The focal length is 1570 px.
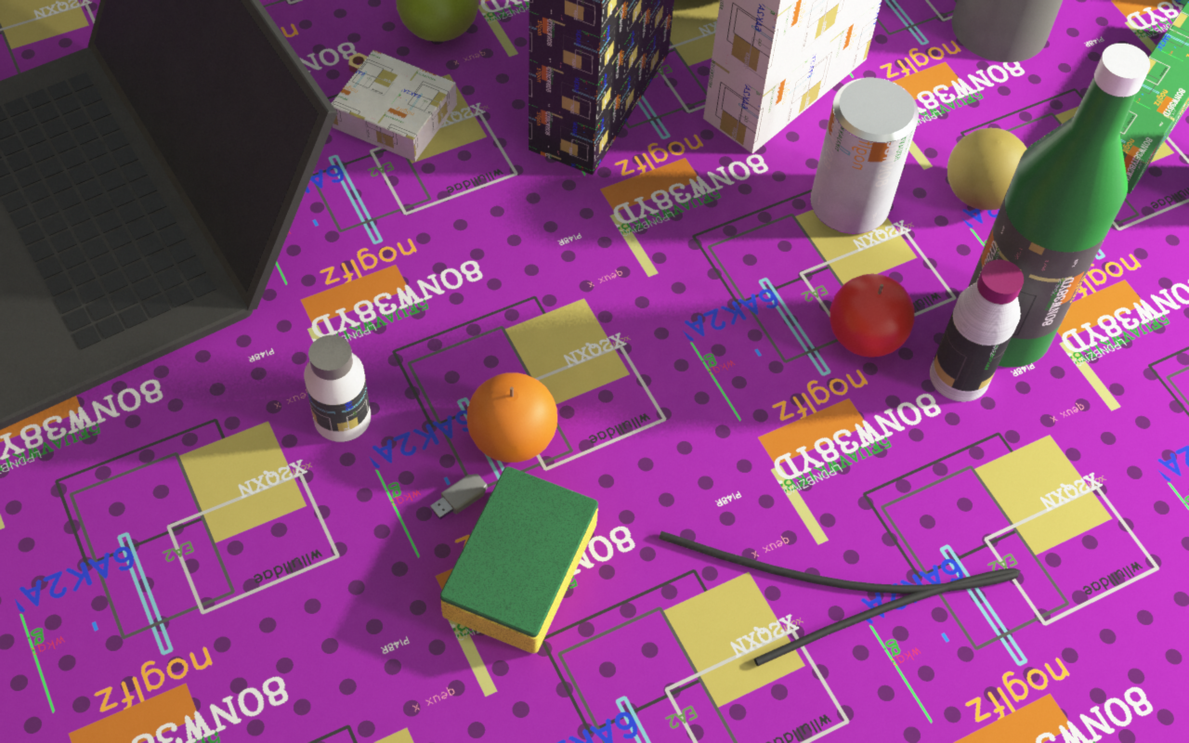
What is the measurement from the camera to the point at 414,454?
3.830 ft

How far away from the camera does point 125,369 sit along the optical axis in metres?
1.190

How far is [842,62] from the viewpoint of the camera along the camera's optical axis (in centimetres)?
136.3

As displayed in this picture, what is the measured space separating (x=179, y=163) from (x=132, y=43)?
0.118 m

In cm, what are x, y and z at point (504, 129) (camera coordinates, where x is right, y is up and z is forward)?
(-7.6, 20.6, 134.1)

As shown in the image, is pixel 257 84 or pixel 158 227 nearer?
pixel 257 84

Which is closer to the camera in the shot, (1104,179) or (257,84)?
(1104,179)

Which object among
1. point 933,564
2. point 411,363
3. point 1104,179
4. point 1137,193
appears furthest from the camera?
point 1137,193

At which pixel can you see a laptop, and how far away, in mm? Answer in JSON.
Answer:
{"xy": [146, 190], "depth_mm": 1275}

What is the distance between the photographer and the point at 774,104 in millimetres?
1304

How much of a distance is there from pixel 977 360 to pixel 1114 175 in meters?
0.174

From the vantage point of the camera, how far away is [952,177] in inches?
50.62

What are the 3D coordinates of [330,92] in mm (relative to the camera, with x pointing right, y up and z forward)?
(-228, 241, 1356)

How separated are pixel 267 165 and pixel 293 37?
26.6 centimetres

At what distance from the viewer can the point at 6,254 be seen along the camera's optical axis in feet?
4.058

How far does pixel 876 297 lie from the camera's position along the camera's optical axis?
1.187 meters

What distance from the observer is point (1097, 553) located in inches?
45.06

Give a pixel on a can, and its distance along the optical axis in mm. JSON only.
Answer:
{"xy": [863, 154], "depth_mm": 1208}

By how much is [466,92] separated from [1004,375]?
1.686 feet
